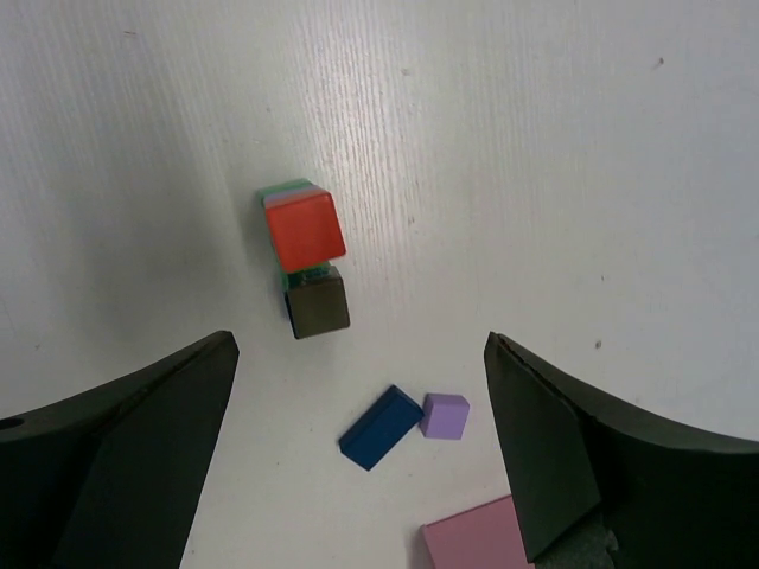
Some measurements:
If I drag the grey-brown cube at (319, 304) straight toward the loose light purple cube at (445, 416), which way does it move in the image, left or right?
Answer:
Right
Would a small leftward shift of the gripper, as seen by the wrist camera, take it away from or toward the loose light purple cube at (445, 416)?
Answer:
Away from
